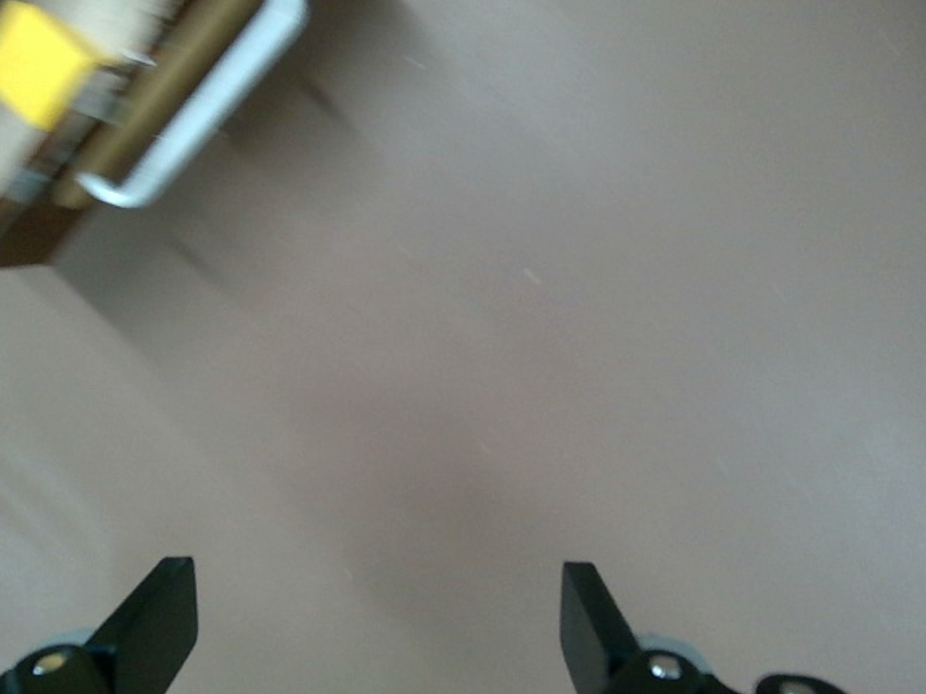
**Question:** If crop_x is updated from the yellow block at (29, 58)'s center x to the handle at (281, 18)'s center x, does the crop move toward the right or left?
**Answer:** right

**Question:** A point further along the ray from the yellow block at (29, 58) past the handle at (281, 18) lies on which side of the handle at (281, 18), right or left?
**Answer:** right

